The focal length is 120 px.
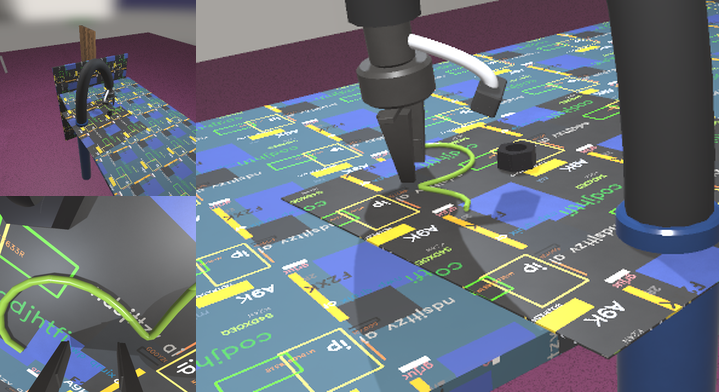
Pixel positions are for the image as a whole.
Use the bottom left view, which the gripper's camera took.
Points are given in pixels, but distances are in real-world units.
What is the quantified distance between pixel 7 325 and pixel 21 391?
0.118 m

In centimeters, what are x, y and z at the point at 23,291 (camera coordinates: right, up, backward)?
(-5.9, 0.2, -10.1)

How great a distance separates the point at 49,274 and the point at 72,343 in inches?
2.61

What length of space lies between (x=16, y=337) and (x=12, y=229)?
9.7cm

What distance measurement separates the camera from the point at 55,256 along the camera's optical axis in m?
0.084

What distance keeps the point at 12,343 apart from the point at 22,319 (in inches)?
1.23

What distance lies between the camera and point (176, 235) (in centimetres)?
6.6

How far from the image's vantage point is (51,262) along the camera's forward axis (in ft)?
0.283

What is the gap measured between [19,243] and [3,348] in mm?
120

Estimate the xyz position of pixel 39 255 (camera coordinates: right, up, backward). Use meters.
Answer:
(-0.040, 0.026, -0.086)

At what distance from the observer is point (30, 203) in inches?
2.77

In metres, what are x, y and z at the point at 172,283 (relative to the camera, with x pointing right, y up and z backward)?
(0.047, 0.007, -0.077)

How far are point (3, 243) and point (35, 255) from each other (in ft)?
0.076

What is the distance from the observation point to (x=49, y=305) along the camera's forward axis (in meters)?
0.102

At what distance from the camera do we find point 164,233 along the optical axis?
2.65 inches

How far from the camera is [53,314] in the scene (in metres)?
0.105

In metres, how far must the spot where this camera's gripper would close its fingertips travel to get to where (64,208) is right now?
0.100

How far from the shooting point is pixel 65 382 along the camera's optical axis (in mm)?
148

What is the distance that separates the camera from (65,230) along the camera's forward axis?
0.250ft
